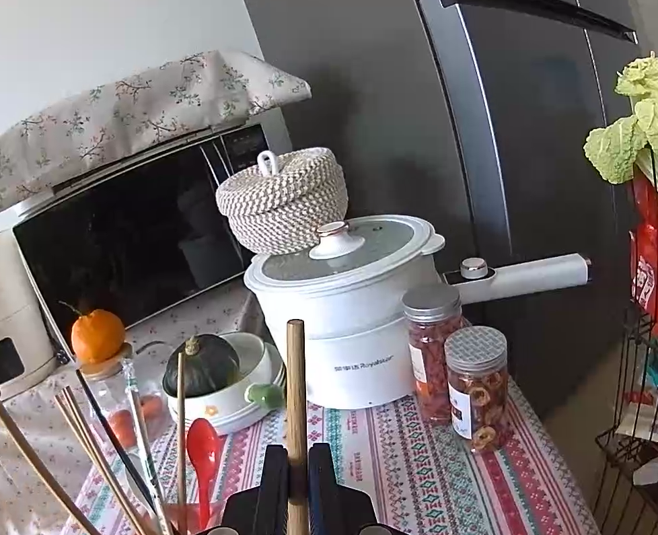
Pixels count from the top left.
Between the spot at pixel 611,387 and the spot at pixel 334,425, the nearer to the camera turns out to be the spot at pixel 334,425.
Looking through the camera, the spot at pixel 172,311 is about 0.688 m away.
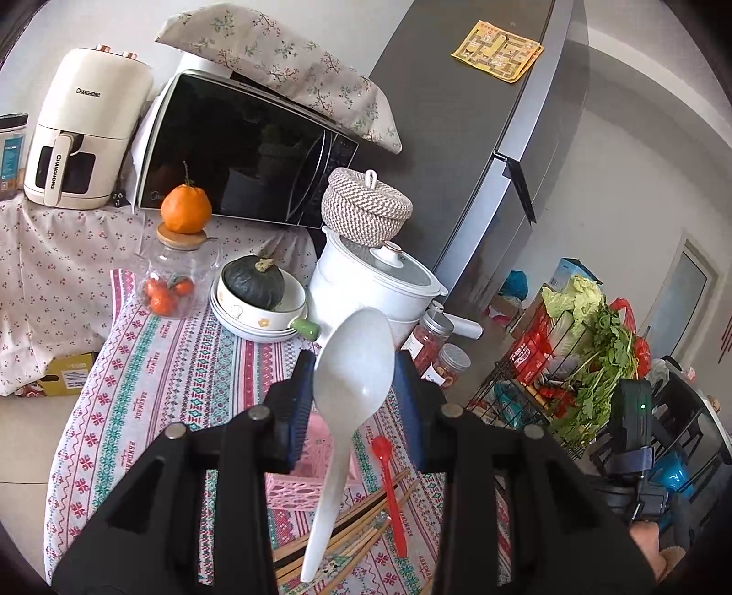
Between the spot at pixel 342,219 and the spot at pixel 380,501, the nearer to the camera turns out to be the spot at pixel 380,501.
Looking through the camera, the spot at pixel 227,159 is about 0.435 m away.
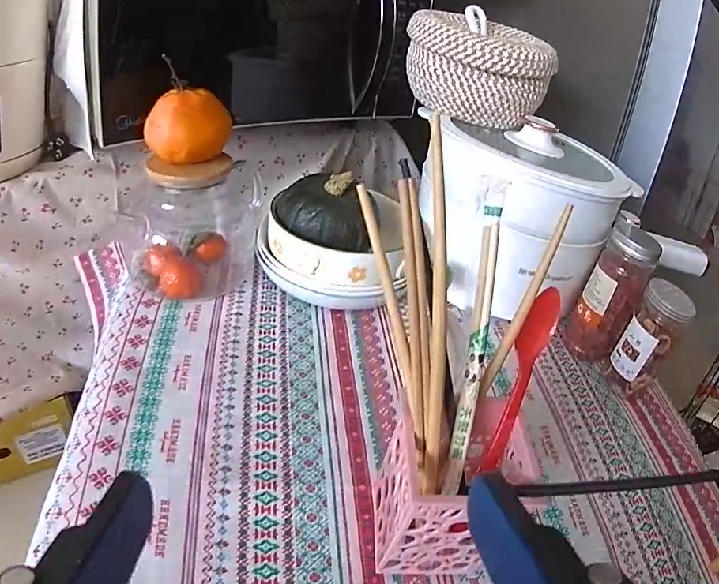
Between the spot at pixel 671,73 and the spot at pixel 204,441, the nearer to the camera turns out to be the spot at pixel 204,441.
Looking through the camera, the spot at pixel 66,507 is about 0.252 m away.
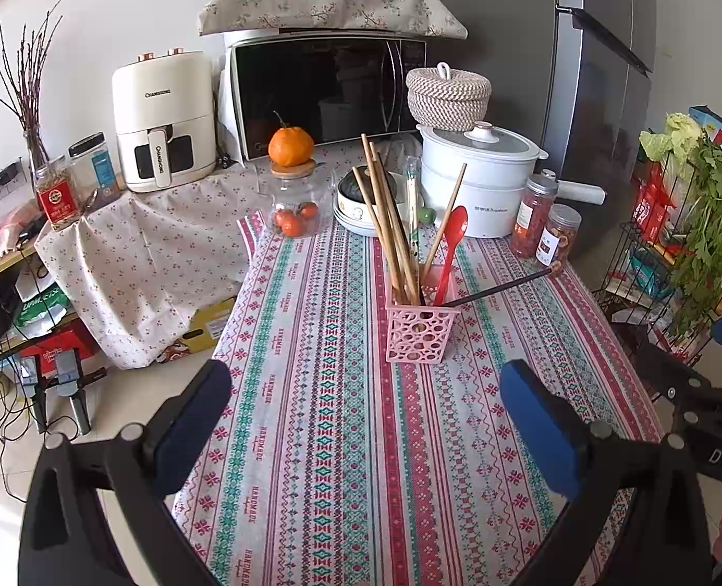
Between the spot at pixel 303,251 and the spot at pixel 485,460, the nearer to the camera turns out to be the spot at pixel 485,460.
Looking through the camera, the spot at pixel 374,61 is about 0.558 m away.
